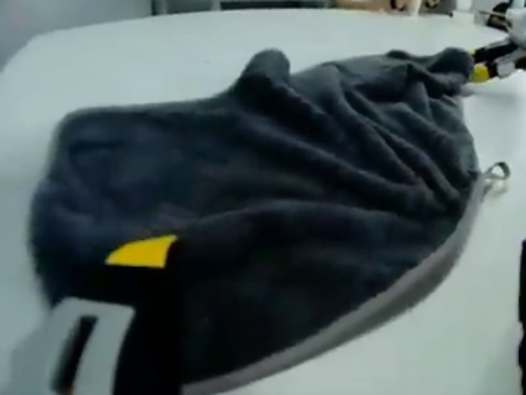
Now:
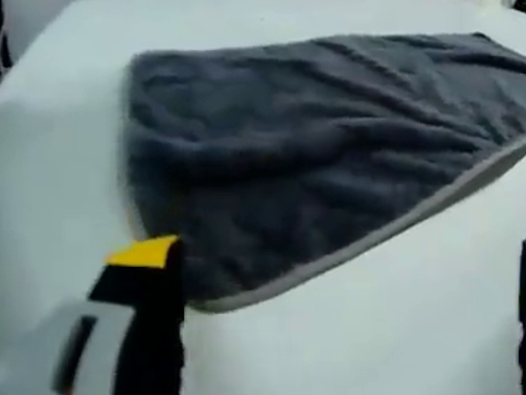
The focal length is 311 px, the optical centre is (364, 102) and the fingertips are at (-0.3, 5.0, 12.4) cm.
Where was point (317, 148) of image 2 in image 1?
[237, 242]
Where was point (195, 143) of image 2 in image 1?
[101, 234]
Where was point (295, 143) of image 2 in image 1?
[211, 235]
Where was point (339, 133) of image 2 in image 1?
[264, 222]
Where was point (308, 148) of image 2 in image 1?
[226, 241]
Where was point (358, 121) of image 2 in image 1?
[288, 205]
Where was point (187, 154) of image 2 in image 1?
[93, 246]
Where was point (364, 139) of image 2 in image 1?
[294, 231]
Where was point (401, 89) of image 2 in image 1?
[344, 150]
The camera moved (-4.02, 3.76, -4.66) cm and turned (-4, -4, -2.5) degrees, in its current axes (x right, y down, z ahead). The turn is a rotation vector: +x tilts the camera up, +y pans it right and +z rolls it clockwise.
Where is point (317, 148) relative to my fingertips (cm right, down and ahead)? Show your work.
In image 1: (237, 242)
Lens distortion: too large to triangulate
Depth ≈ 21.6 cm
Right of the camera = (x - centre x) · depth / focal length = (317 - 364) · 21.6 / 311 = -3.3 cm
Down from the camera = (y - centre y) · depth / focal length = (148 - 102) · 21.6 / 311 = 3.2 cm
From the fingertips = (right, down, depth) - fingertips = (-3.3, 3.2, 21.6) - (-0.3, 5.0, 12.4) = (-3.0, -1.8, 9.2) cm
Between the fingers? no
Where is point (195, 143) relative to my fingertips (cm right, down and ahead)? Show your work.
In image 1: (101, 234)
Lens distortion: too large to triangulate
Depth ≈ 18.8 cm
Right of the camera ≈ -11.6 cm
Down from the camera ≈ 2.8 cm
From the fingertips = (right, down, depth) - fingertips = (-11.6, 2.8, 18.8) - (-0.3, 5.0, 12.4) = (-11.3, -2.2, 6.4) cm
Between the fingers? no
